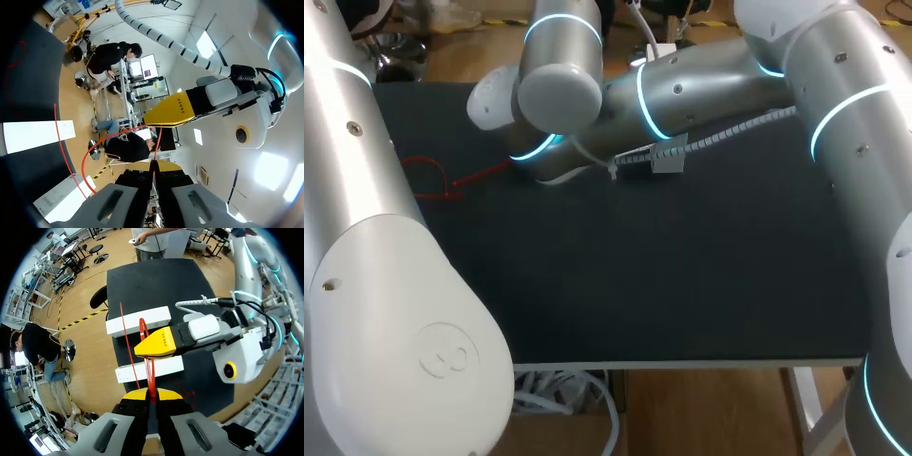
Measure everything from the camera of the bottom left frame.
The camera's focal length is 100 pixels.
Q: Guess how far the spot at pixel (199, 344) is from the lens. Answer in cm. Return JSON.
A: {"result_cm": 10.4}
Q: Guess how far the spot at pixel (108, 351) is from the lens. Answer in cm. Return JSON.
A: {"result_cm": 126.9}
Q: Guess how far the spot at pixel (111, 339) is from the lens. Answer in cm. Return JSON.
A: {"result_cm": 128.1}
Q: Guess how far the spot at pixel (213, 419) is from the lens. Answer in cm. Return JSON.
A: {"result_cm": 118.3}
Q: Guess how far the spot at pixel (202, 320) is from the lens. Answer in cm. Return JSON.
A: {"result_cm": 9.2}
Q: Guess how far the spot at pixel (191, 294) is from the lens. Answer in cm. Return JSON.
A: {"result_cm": 53.7}
